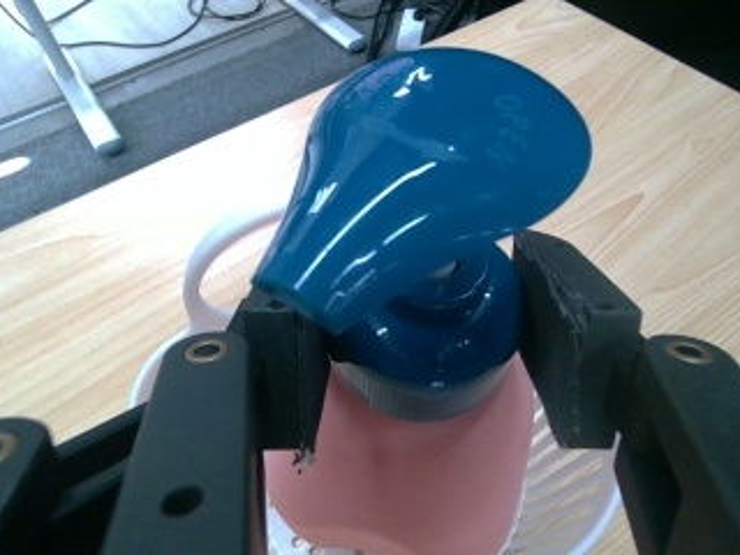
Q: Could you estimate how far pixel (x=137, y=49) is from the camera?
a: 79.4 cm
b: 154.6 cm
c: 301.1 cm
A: b: 154.6 cm
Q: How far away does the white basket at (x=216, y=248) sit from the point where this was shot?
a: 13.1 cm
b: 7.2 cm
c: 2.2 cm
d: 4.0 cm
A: a: 13.1 cm
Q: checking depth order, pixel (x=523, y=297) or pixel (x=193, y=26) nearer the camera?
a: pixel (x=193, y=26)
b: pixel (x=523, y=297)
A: b: pixel (x=523, y=297)
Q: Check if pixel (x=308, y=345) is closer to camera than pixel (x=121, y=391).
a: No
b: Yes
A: b: Yes
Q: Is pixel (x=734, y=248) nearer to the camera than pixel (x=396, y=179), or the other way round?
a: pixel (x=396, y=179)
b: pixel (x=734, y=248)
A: a: pixel (x=396, y=179)
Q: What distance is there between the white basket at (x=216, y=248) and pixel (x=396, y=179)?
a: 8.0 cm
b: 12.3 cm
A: a: 8.0 cm
